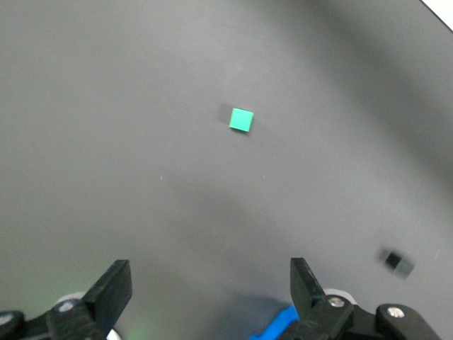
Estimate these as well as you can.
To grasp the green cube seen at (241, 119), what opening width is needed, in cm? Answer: 4.1 centimeters.
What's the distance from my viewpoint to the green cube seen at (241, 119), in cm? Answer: 53.1 centimeters.
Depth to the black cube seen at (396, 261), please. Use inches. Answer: 23.7 inches.
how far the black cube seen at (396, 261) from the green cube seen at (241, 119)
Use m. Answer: 0.464 meters.
